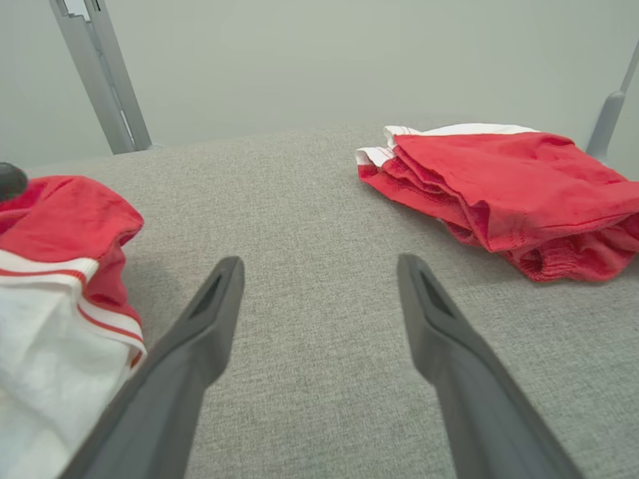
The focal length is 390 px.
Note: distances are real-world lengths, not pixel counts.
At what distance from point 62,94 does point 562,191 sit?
720 mm

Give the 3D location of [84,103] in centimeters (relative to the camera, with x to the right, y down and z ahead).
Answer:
(-39.8, -23.1, 62.9)

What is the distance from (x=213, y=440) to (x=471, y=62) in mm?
752

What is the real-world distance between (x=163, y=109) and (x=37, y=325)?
2.059ft

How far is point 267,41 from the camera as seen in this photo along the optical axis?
63.0cm

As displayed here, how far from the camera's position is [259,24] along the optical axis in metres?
0.614

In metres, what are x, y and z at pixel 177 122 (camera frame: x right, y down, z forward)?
(-0.257, -0.213, 0.689)

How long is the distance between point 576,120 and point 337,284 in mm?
836

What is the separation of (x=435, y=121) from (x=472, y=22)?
1.184ft

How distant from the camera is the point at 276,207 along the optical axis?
0.287 metres

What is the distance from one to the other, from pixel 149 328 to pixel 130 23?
579mm

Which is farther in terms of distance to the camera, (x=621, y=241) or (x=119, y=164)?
(x=119, y=164)

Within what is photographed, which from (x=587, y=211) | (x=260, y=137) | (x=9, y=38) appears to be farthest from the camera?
(x=9, y=38)

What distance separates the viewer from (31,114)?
24.47 inches

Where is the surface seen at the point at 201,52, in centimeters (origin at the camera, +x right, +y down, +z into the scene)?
(-19.5, -31.0, 62.5)

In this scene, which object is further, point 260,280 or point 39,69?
point 39,69

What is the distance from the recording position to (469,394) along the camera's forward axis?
0.069 m

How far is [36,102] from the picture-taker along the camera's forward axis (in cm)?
61.3

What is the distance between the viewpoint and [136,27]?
0.587m

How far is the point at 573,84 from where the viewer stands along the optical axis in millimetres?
763

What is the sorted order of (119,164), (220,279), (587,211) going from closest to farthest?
(220,279), (587,211), (119,164)

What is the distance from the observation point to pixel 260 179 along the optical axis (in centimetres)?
32.4

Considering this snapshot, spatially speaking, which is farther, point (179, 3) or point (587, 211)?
point (179, 3)
